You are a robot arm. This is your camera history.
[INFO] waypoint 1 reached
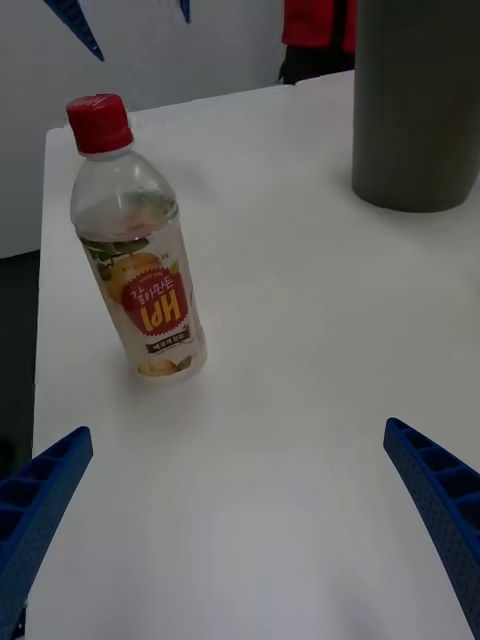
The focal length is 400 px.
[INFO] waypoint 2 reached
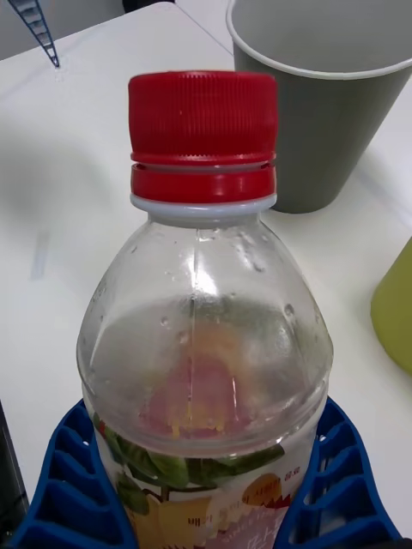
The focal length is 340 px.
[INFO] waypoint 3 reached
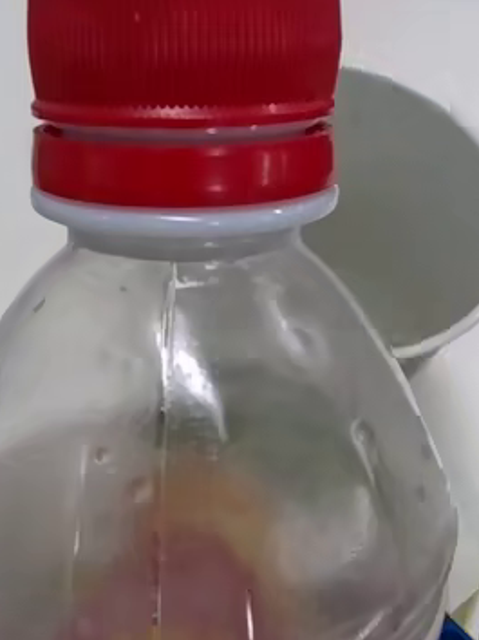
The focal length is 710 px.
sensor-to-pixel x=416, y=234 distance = 47.1 centimeters.
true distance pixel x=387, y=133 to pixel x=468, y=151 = 5.5 centimeters.
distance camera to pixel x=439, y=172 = 43.4 centimeters.
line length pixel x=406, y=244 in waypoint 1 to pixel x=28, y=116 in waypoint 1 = 162.4 centimeters.
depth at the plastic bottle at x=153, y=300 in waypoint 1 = 26.5 centimeters.
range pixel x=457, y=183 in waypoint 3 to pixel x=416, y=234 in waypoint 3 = 5.4 centimeters.
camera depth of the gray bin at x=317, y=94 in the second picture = 30.3 centimeters.
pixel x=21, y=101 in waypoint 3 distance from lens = 71.1 centimeters.
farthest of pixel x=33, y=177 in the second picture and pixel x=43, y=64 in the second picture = Pixel x=43, y=64 in the second picture.
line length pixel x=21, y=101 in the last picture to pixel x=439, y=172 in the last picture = 45.6 centimeters.
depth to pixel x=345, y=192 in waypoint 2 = 51.0 centimeters.
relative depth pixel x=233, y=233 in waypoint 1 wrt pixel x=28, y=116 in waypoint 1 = -102.4 centimeters.
